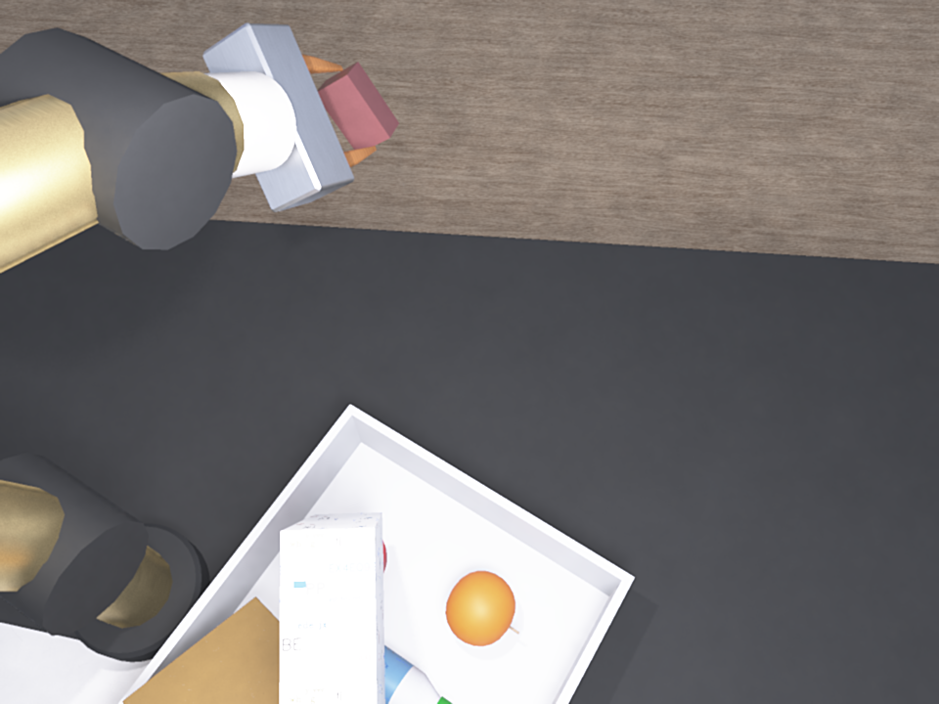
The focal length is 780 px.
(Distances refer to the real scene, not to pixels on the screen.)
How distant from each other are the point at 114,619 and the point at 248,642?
12.9 cm

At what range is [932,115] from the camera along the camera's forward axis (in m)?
1.846

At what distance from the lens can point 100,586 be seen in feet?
1.824

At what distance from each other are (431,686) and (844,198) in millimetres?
1503

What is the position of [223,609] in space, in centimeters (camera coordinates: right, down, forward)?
(-21.9, 22.9, 69.7)

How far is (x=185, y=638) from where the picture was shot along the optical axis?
2.147ft

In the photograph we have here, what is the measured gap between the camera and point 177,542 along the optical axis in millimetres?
721

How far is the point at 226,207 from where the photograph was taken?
1.720 meters

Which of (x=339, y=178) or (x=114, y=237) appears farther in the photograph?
(x=114, y=237)

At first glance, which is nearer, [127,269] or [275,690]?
[275,690]

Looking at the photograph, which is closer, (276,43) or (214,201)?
(214,201)

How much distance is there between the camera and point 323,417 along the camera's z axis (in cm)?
81.9

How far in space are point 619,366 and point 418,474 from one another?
9.79 inches

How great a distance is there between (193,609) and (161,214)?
0.372m

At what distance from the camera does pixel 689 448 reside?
803 millimetres

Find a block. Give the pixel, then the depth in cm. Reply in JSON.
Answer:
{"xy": [357, 108], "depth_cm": 63.9}

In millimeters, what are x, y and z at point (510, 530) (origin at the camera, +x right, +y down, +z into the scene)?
(38, 169, 743)

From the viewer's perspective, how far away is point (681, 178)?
175.8cm
